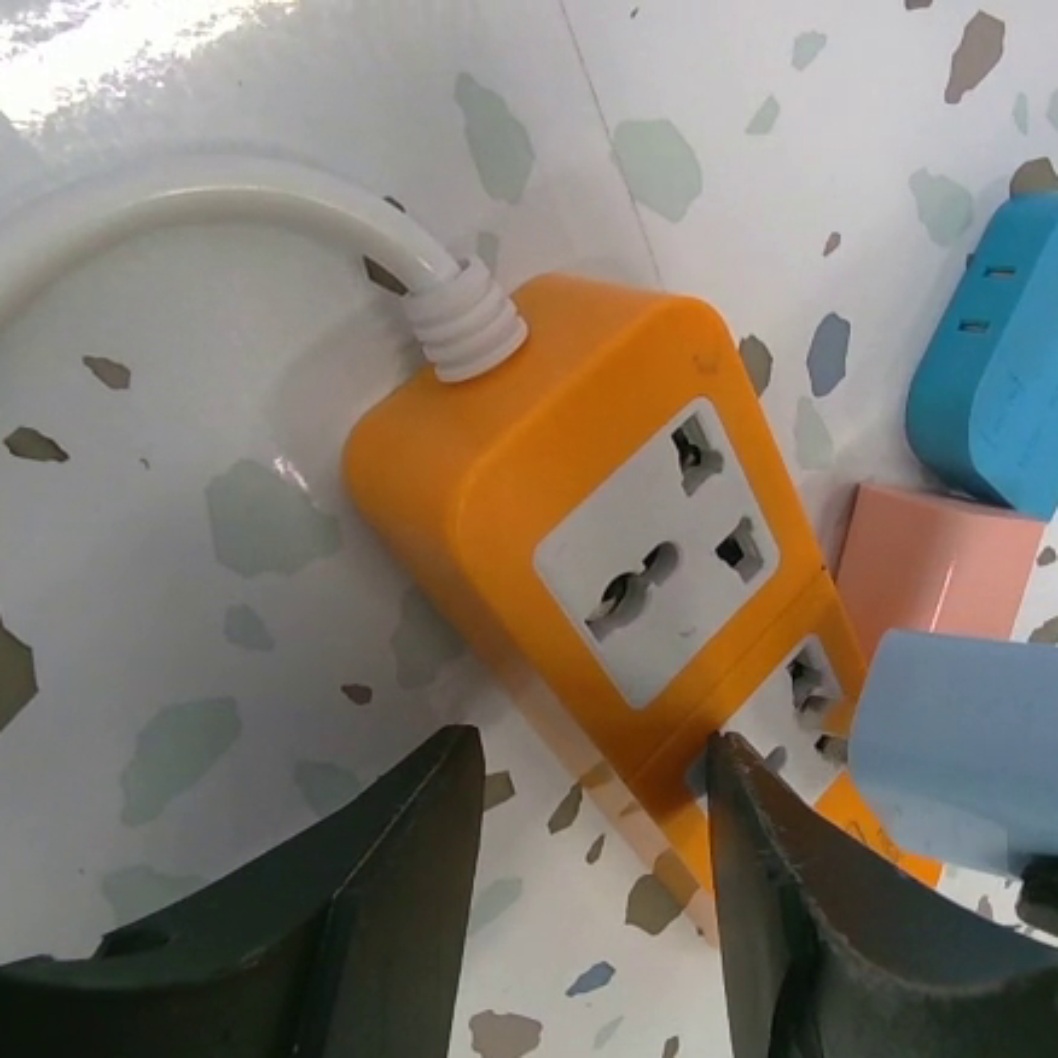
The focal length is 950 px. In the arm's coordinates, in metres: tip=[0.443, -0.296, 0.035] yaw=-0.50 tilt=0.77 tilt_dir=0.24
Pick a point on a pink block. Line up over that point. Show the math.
Pink block: pixel (931, 561)
Going straight down, the gripper lands at: (591, 742)
Gap right in the image: about 0.080 m
Gap up in the image: about 0.015 m
Image right, in the arm's axes = (cos(yaw), sin(yaw)) = (cos(-0.50), sin(-0.50)) = (0.878, -0.479)
Image up, in the arm's axes = (-sin(yaw), cos(yaw)) = (0.479, 0.878)
Move = gap right * image right + gap up * image up = 0.080 * (0.878, -0.479) + 0.015 * (0.479, 0.878) = (0.077, -0.025) m
New position = tip + move = (0.443, -0.296) + (0.077, -0.025) = (0.520, -0.321) m
Distance to move = sqrt(0.077^2 + (-0.025)^2) = 0.081 m
Lined up before the move (within 0.02 m)? 0.081 >= 0.02, so no
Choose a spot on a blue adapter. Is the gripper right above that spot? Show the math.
Blue adapter: pixel (1039, 332)
Going straight down, the gripper lands at: (591, 742)
Gap right in the image: about 0.117 m
Gap up in the image: about 0.057 m
Image right, in the arm's axes = (cos(yaw), sin(yaw)) = (cos(-0.50), sin(-0.50)) = (0.878, -0.479)
Image up, in the arm's axes = (-sin(yaw), cos(yaw)) = (0.479, 0.878)
Move = gap right * image right + gap up * image up = 0.117 * (0.878, -0.479) + 0.057 * (0.479, 0.878) = (0.130, -0.006) m
New position = tip + move = (0.443, -0.296) + (0.130, -0.006) = (0.573, -0.302) m
Distance to move = sqrt(0.130^2 + (-0.006)^2) = 0.130 m
Lined up (within 0.02 m)? 0.130 >= 0.02, so no
